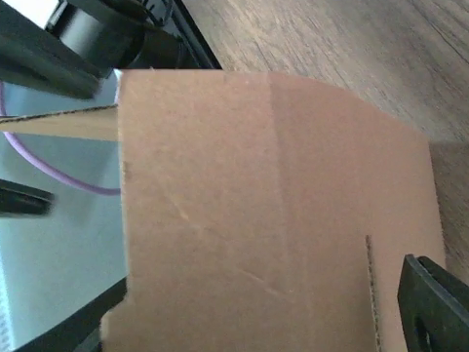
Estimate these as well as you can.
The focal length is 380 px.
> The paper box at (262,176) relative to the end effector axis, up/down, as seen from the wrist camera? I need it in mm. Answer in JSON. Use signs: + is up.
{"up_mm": 33}
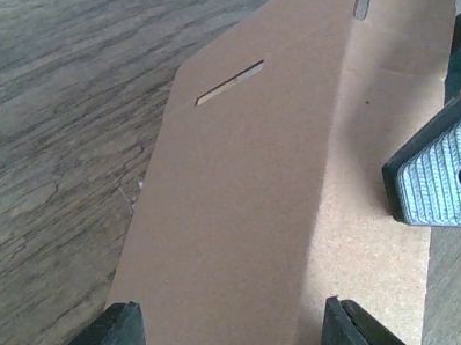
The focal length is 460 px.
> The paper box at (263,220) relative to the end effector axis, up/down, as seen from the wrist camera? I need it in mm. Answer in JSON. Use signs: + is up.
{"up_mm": 7}
